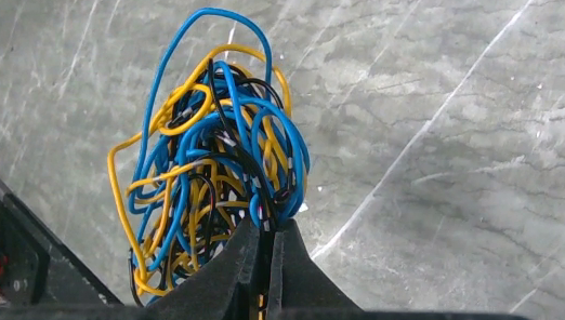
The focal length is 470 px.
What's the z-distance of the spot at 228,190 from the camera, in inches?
5.5 in
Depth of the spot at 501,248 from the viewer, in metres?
0.183 m
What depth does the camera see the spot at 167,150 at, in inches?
5.6 in
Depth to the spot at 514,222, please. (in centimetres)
18.0 cm
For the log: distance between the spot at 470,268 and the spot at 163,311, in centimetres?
15.2 cm
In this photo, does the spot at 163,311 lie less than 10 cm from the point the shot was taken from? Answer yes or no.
Yes
